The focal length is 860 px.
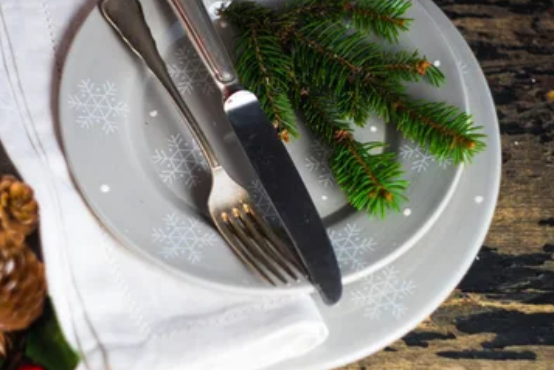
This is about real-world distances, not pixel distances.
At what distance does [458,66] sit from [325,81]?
0.34 feet

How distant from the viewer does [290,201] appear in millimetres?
595

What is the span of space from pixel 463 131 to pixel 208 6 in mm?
223

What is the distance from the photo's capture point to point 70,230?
1.93 feet

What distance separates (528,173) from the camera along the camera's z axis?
2.43 ft

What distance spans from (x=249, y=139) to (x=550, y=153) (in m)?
0.29

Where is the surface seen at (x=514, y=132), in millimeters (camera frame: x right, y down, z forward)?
(207, -45, 753)

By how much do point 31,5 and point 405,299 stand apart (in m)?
0.35

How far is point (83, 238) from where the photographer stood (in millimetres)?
590

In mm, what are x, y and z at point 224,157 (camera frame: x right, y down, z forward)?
(-39, -20, 636)

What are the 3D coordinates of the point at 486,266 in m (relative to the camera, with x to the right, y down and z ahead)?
(0.17, 0.07, 0.71)

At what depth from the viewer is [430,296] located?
0.61 metres

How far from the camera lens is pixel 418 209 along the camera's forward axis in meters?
0.61

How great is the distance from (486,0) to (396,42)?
0.18 metres

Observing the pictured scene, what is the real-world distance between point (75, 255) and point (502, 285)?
13.6 inches

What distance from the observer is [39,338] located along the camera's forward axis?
57cm

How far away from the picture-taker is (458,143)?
60 centimetres

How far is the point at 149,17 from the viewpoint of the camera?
661 mm
